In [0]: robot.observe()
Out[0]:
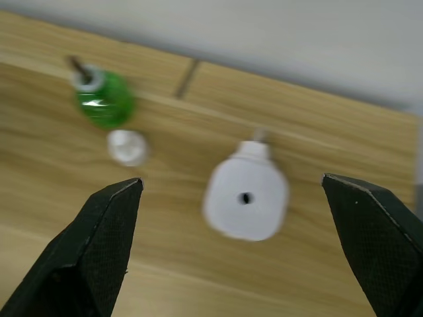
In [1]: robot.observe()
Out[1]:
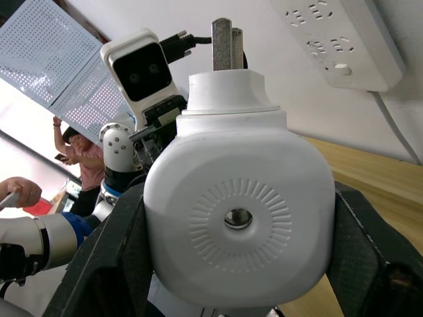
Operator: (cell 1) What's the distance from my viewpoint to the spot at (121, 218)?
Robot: around 7cm
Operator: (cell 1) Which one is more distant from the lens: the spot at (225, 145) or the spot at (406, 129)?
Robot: the spot at (406, 129)
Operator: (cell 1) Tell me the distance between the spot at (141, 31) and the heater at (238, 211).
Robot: around 18cm
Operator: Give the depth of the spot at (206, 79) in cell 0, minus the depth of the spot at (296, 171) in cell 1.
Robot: 18cm
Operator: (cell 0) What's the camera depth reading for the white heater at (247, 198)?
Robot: around 19cm
